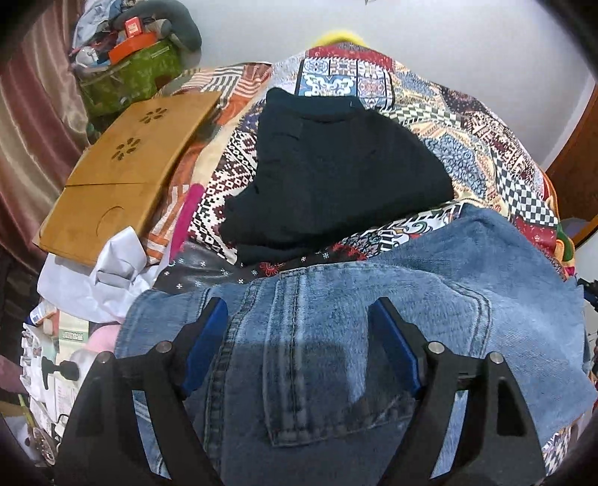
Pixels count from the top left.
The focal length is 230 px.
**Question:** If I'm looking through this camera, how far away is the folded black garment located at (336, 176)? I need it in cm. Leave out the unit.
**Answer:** 25.9

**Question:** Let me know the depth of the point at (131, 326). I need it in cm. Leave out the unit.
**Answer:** 13.9

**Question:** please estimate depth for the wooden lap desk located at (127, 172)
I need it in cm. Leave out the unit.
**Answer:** 33.8

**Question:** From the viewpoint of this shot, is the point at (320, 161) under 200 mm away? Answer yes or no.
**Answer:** No

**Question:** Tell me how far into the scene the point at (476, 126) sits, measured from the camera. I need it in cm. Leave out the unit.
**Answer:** 36.4

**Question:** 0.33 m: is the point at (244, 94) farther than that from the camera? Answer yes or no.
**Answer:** Yes

